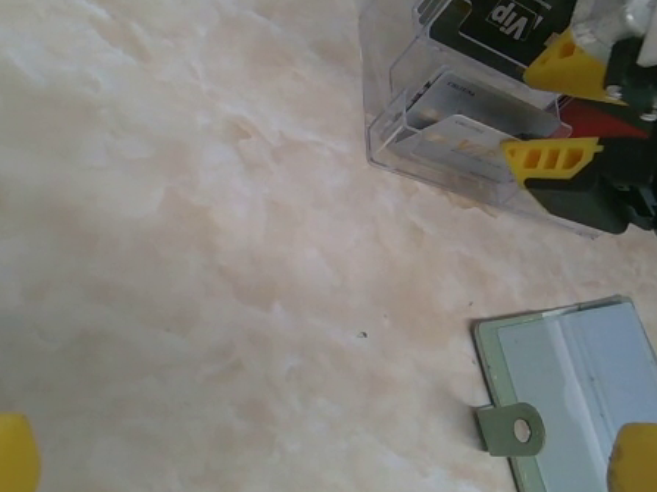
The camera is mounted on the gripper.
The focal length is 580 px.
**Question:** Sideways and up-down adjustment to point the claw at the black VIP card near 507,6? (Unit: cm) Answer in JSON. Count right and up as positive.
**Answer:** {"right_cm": 9.3, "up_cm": 4.9}

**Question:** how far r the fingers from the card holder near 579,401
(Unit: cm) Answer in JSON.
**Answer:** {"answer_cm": 27.2}

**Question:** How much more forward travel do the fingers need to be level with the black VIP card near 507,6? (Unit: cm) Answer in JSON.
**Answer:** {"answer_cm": 24.6}

